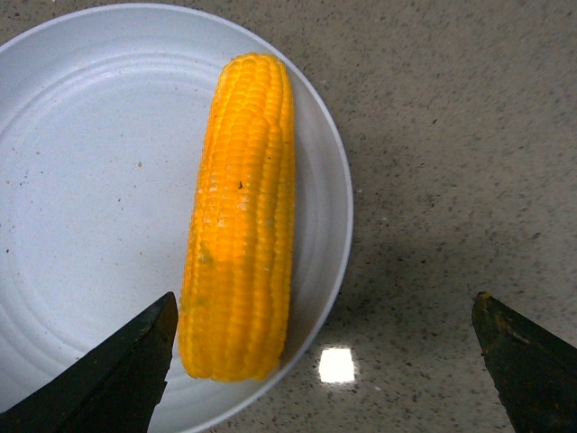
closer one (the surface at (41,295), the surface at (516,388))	The surface at (516,388).
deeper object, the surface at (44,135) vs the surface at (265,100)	The surface at (44,135).
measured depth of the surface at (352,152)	213 millimetres.
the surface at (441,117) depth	217 millimetres.
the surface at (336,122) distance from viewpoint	215 millimetres.
